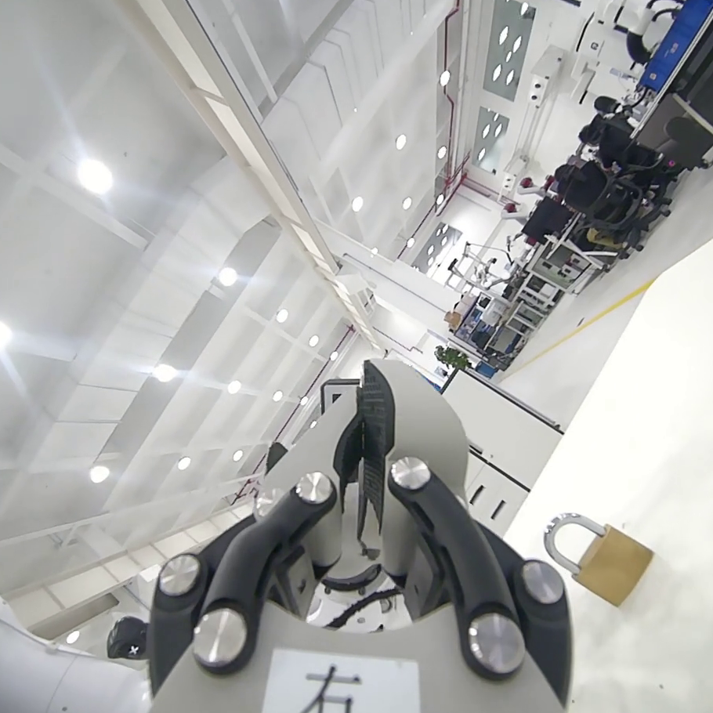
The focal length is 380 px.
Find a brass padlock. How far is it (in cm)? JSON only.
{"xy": [609, 568], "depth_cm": 23.8}
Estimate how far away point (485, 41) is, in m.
5.19
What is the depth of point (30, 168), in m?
2.19
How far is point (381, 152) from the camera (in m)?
5.14
